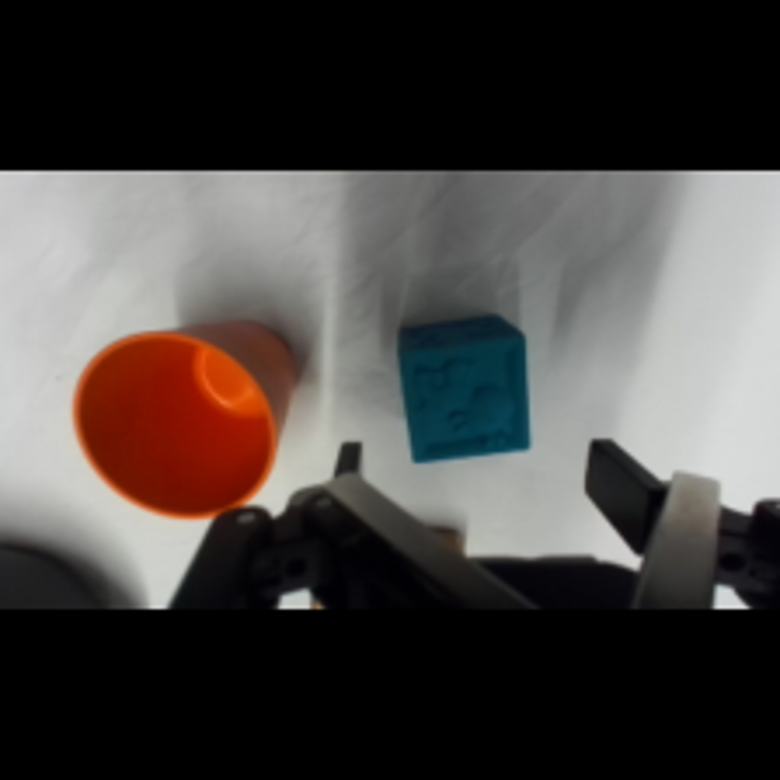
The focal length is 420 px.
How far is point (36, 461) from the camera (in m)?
0.259
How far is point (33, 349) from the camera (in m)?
0.237
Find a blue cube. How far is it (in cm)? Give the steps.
Position in the image: (464, 388)
Edges: (406, 395), (527, 379)
Apparent size = sqrt((527 - 406)^2 + (395 - 379)^2) = 122 px
Physical size ≈ 5.3 cm
Depth = focal length * physical size / apparent size = 420 * 5.3 / 122 = 18.2 cm
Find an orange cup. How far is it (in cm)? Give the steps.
Position in the image: (179, 419)
Edges: (174, 336), (174, 517)
Apparent size = 517 - 336 = 181 px
Physical size ≈ 8.6 cm
Depth = focal length * physical size / apparent size = 420 * 8.6 / 181 = 20.0 cm
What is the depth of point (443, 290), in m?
0.222
